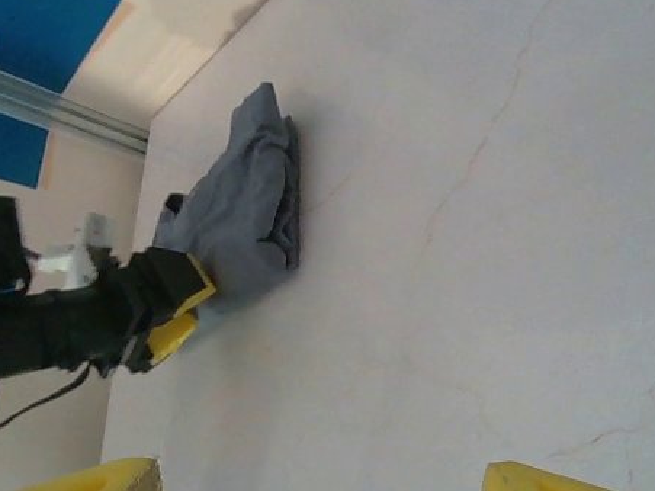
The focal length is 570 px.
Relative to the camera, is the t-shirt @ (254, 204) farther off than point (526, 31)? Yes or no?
Yes.
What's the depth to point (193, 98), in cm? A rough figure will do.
Around 76 cm.
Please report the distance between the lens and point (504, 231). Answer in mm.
Roughly 319 mm from the viewpoint.
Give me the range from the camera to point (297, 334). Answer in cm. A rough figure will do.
It's about 44 cm away.
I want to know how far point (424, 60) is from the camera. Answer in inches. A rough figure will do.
I'd estimate 16 in.
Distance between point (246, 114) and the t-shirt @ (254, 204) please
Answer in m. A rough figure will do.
Around 0.08 m, point to point.
